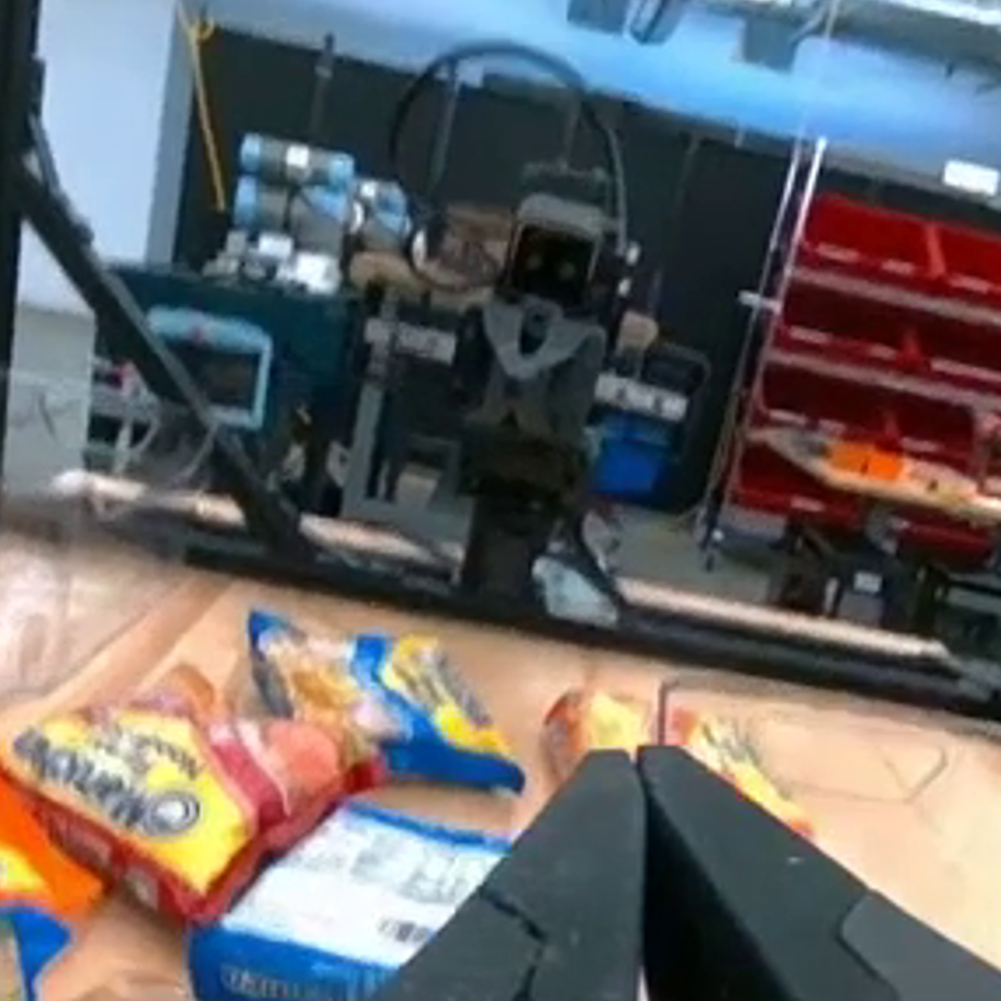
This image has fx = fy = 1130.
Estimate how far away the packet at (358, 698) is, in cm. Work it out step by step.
True size ≈ 11.4 cm
Edge pixels: (257, 682), (489, 719)
Apparent size = √((489 - 257)² + (719 - 682)²) = 235 px
Distance from the camera = focal length × true size / apparent size = 1130 × 11.4 / 235 = 54.8 cm
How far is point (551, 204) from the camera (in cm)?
61.3
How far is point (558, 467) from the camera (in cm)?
73.4
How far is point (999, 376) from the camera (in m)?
4.48
